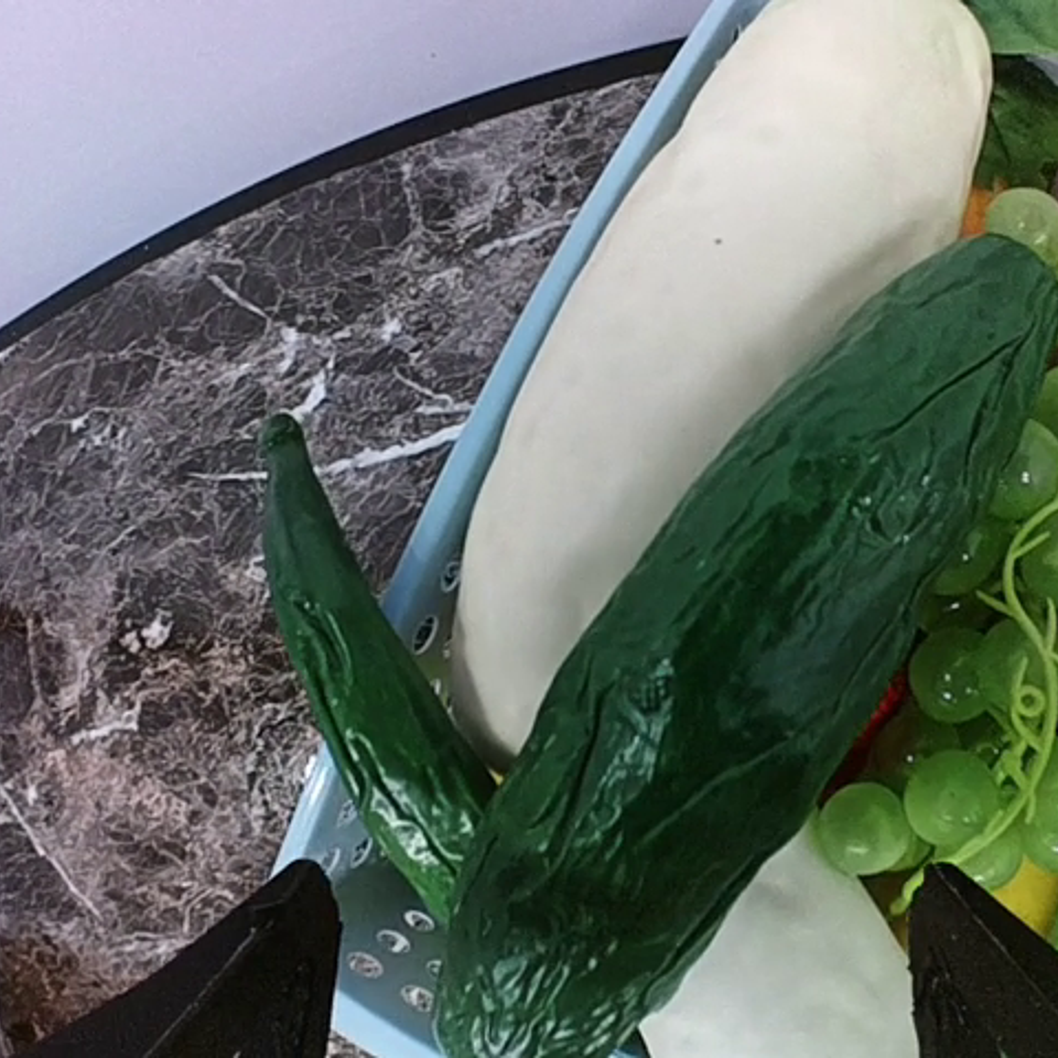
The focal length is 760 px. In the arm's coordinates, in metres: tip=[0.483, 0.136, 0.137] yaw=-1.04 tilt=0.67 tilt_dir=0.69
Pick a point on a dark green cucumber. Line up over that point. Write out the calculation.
Dark green cucumber: at (702, 715)
Going straight down, the gripper lands at: (625, 910)
Error right in the image ≈ 0.010 m
Error up in the image ≈ 0.028 m
Image right, in the arm's axes = (cos(yaw), sin(yaw)) = (cos(-1.04), sin(-1.04)) = (0.506, -0.862)
Image up, in the arm's axes = (-sin(yaw), cos(yaw)) = (0.862, 0.506)
Move = error right × image right + error up × image up = 0.010 × (0.506, -0.862) + 0.028 × (0.862, 0.506) = (0.029, 0.006) m
Target = tip + move = (0.483, 0.136) + (0.029, 0.006) = (0.512, 0.142) m
Length of the move = √(0.029² + 0.006²) = 0.030 m
Already lined up (within 0.02 m)? 0.030 ≥ 0.02, so no
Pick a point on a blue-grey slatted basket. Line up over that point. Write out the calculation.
Blue-grey slatted basket: at (393, 942)
Going straight down, the gripper lands at: (625, 910)
Error right in the image ≈ -0.064 m
Error up in the image ≈ -0.032 m
Image right, in the arm's axes = (cos(yaw), sin(yaw)) = (cos(-1.04), sin(-1.04)) = (0.506, -0.862)
Image up, in the arm's axes = (-sin(yaw), cos(yaw)) = (0.862, 0.506)
Move = error right × image right + error up × image up = -0.064 × (0.506, -0.862) + (-0.032) × (0.862, 0.506) = (-0.060, 0.039) m
Target = tip + move = (0.483, 0.136) + (-0.060, 0.039) = (0.423, 0.175) m
Length of the move = √((-0.060)² + 0.039²) = 0.072 m
Already lined up (within 0.02 m)? 0.072 ≥ 0.02, so no
